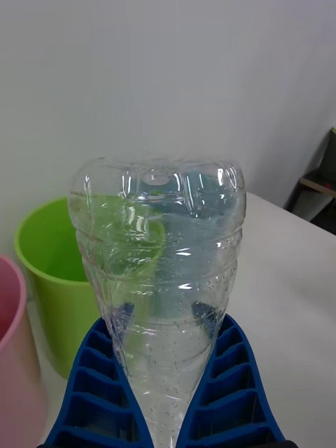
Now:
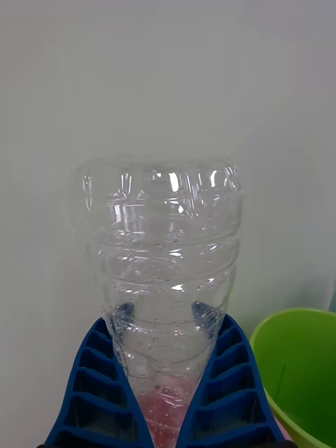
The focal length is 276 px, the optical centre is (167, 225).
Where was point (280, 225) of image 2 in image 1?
[82, 118]
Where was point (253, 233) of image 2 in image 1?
[48, 120]
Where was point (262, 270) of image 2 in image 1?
[69, 165]
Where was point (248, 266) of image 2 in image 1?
[50, 157]
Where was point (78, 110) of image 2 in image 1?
out of view
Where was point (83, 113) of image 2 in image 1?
out of view
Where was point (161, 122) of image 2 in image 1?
out of view
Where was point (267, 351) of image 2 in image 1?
[64, 236]
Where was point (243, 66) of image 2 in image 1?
out of view
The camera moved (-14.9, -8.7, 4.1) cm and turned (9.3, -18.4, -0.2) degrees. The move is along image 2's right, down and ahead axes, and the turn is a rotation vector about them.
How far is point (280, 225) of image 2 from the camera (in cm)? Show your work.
Match in image 1: (82, 118)
Lens distortion: small
Corrected for the turn = (82, 118) rotated by (-9.3, 18.4, 0.2) degrees = (175, 170)
Shift in x = 175 - 280 = -105 px
Pixels from centre = 175 - 167 = 8 px
Depth = (focal length · move right - pixels from centre · move ahead) / shift = (276 · (-14.9) - 8 · 4.1) / (-105) = (-4112.4 - 32.8) / (-105) = -4145.2 / (-105) = 39.5 cm
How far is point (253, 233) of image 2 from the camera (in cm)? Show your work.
Match in image 1: (48, 120)
Lens distortion: small
Corrected for the turn = (48, 120) rotated by (-9.3, 18.4, 0.2) degrees = (146, 175)
Shift in x = 146 - 253 = -107 px
Pixels from centre = 146 - 167 = -21 px
Depth = (focal length · move right - pixels from centre · move ahead) / shift = (276 · (-14.9) - (-21) · 4.1) / (-107) = (-4112.4 - (-86.1)) / (-107) = -4026.3 / (-107) = 37.6 cm
